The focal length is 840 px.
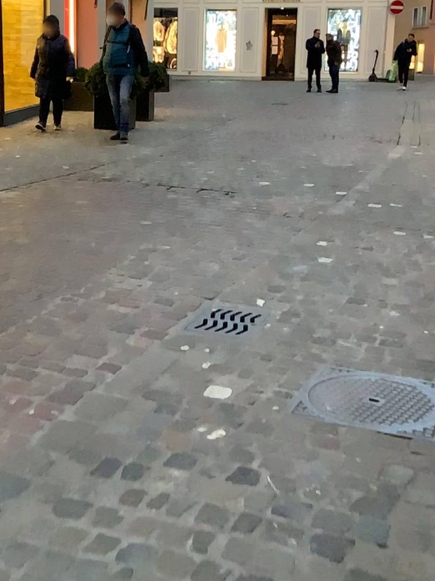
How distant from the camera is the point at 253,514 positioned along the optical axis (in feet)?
7.70

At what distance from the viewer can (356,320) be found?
398 cm

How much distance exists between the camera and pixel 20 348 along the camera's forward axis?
11.4ft

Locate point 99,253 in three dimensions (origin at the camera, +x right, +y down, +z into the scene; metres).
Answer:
(-0.69, -0.22, 4.90)

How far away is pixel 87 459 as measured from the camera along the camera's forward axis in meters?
2.62

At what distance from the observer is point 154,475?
2.54 m

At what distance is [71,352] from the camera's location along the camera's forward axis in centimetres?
346

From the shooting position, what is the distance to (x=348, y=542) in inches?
87.9

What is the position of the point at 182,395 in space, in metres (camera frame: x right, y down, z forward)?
(-0.13, 0.38, 3.11)

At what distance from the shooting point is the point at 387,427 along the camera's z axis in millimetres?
2889

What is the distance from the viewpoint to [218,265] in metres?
4.80
